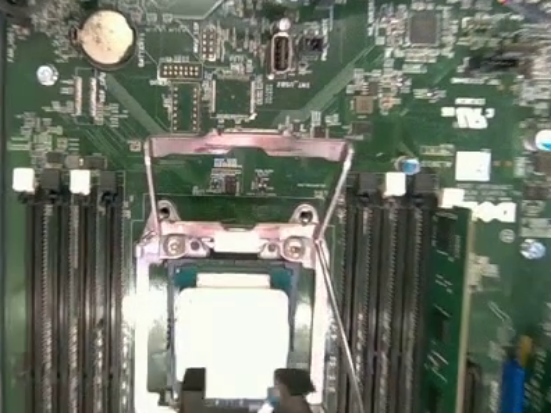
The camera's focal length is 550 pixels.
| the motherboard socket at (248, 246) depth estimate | 8.5 inches |
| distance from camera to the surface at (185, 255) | 8.5 inches |
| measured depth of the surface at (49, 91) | 8.1 inches |
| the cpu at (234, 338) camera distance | 8.5 inches |
